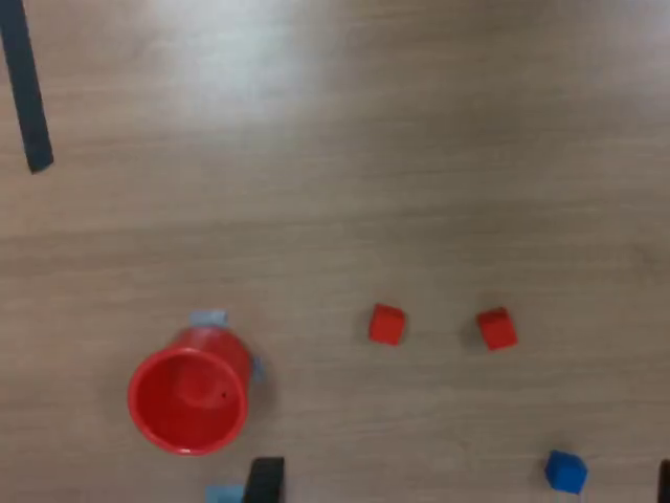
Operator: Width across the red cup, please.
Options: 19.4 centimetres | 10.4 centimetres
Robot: 10.4 centimetres
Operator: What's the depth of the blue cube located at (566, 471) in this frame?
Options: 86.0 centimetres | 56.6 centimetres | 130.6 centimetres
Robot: 56.6 centimetres
